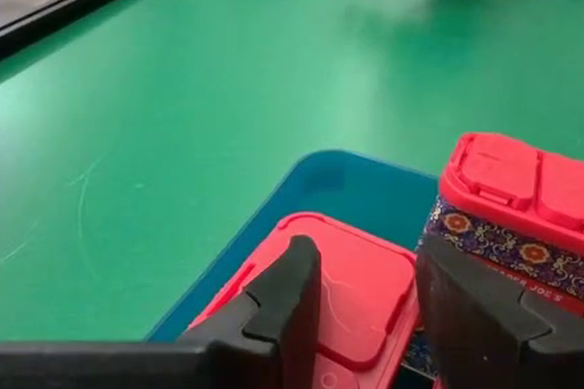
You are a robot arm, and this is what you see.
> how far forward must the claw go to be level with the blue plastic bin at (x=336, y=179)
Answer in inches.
Roughly 4.9 in ahead of the tips.
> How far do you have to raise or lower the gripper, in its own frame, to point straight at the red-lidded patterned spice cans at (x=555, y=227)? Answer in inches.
Estimate: 0.3 in up.
